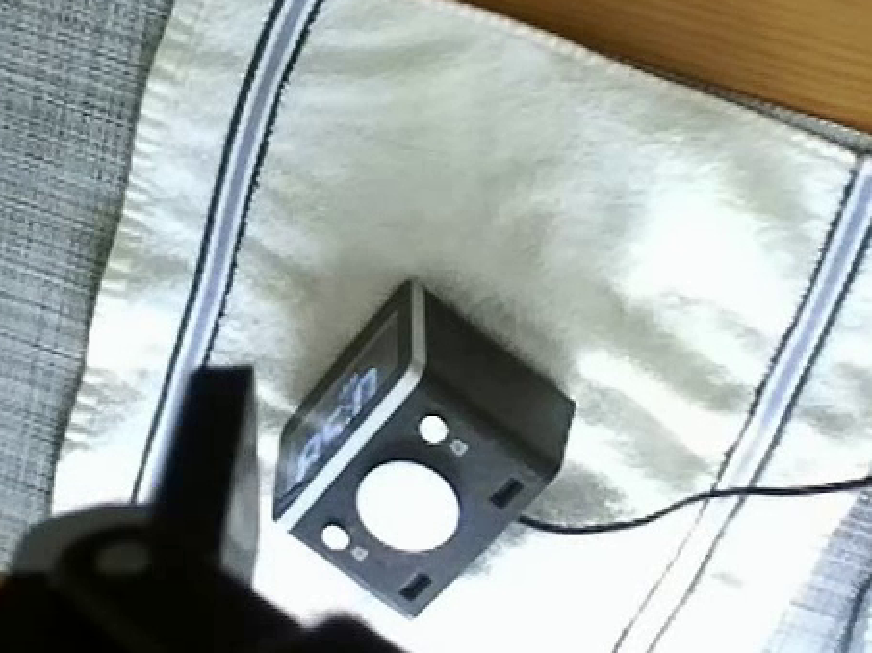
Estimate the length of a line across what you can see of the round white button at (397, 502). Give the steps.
True size ≈ 4.0 cm
Edge pixels: (357, 489), (457, 523)
Size in pixels = √((457 − 357)² + (523 − 489)²) = 106 px
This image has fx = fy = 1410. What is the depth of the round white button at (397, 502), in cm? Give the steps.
Depth = focal length × true size / size in pixels = 1410 × 4.0 / 106 = 53.2 cm
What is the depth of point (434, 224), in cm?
55.3
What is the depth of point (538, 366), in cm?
56.6
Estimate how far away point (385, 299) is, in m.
0.569
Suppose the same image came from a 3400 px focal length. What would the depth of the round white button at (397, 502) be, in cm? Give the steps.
Depth = focal length × true size / size in pixels = 3400 × 4.0 / 106 = 128.3 cm
